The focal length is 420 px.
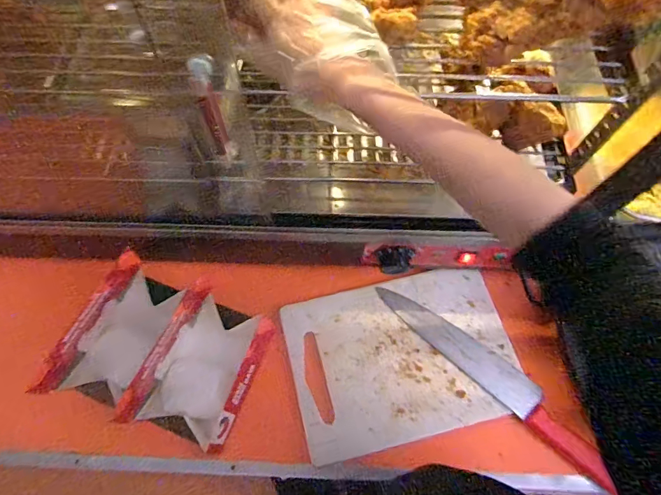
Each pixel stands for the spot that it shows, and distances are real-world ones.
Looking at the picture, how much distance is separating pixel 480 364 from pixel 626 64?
379mm

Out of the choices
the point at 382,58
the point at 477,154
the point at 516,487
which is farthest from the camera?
the point at 516,487

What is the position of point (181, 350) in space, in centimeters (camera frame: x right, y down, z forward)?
(-19.0, 13.2, 53.5)

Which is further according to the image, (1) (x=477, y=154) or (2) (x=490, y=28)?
(2) (x=490, y=28)

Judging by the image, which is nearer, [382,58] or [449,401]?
[382,58]

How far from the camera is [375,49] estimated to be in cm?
33.9

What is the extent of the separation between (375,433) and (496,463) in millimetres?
153

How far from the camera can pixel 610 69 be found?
408 mm

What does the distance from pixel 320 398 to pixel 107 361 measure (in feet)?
0.91

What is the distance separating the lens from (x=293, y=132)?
552 mm

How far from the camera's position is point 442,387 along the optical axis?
56.2 cm

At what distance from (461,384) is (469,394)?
0.048ft

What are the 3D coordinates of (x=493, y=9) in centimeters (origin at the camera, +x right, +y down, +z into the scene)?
(13.8, -20.2, 35.8)

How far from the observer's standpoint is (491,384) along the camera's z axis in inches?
22.21

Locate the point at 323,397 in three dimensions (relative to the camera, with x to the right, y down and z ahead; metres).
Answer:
(-0.010, 0.197, 0.554)

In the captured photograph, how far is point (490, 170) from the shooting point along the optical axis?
0.31 metres

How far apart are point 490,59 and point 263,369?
45.9 cm

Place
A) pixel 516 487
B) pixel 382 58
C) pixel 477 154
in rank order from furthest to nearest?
pixel 516 487
pixel 382 58
pixel 477 154

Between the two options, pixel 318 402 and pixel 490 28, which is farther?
pixel 318 402

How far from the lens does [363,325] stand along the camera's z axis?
1.944 ft

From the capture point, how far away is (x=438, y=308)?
0.61 metres

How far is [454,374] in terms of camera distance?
57.0cm

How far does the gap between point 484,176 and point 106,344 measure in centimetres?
49.7
